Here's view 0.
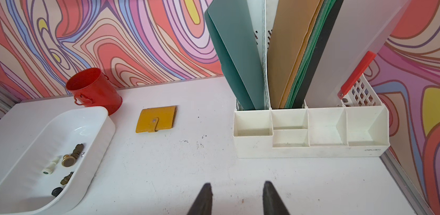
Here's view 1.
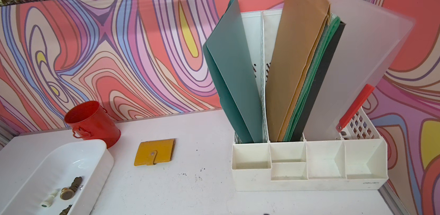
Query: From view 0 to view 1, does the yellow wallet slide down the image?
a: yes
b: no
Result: a
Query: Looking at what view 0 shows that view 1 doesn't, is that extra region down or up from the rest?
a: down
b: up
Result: a
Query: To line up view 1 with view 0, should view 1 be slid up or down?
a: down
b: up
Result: b
